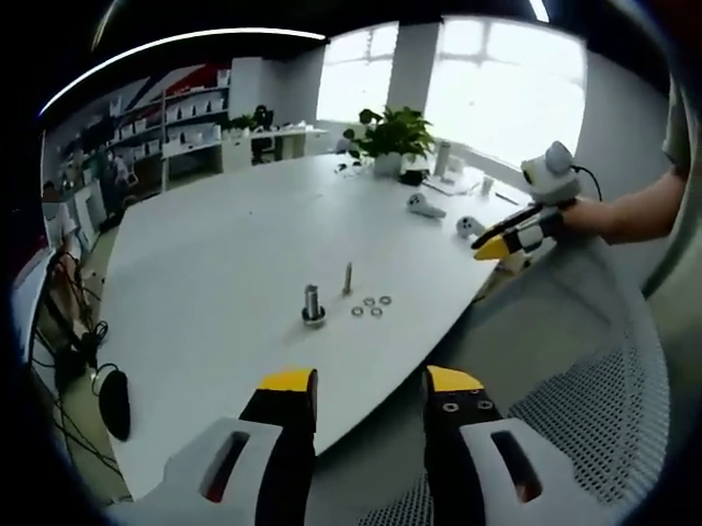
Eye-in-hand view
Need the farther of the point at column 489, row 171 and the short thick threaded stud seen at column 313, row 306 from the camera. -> My answer is the point at column 489, row 171.
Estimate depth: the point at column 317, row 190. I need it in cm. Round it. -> The camera is 81 centimeters from the point at column 317, row 190.
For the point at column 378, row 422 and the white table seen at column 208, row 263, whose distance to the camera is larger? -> I'd go with the white table seen at column 208, row 263.
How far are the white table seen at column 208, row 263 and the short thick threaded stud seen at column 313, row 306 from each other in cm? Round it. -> I get 29 centimeters.
